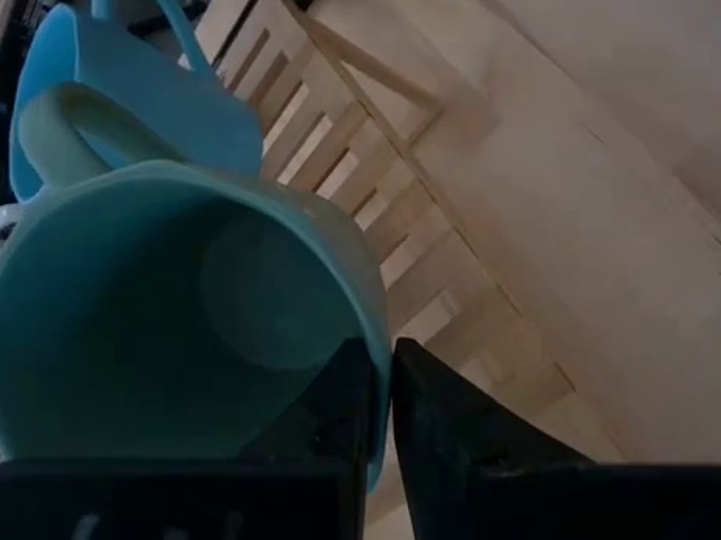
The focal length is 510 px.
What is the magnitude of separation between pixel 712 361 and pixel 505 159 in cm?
17.8

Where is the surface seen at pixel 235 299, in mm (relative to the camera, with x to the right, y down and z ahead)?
(-38, 9, 153)

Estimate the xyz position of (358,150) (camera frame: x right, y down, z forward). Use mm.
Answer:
(-1, -52, 220)

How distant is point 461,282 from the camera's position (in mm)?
180

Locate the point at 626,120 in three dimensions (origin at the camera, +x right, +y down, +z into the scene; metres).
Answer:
(0.162, -0.091, 0.313)

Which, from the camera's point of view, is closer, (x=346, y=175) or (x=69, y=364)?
(x=69, y=364)

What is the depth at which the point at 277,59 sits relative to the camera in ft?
0.880

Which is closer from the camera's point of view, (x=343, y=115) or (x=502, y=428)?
(x=502, y=428)

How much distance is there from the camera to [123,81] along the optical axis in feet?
0.679

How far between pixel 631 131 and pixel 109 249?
305mm

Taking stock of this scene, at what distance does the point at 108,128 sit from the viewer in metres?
0.121

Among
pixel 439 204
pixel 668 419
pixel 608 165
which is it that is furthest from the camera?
pixel 608 165

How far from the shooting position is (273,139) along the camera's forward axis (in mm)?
271

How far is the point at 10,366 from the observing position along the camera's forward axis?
0.353 feet

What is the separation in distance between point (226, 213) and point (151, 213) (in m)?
0.027

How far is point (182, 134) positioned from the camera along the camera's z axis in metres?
0.227

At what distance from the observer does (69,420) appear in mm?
116

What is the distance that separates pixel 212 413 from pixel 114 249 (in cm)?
5.3

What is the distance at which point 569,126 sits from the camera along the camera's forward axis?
335 mm

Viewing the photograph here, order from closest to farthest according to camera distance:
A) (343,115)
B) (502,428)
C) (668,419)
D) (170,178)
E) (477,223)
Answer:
(502,428)
(170,178)
(343,115)
(668,419)
(477,223)

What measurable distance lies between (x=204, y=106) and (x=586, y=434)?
8.28 inches

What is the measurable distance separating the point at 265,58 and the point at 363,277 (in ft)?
0.702

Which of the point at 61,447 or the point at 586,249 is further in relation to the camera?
the point at 586,249
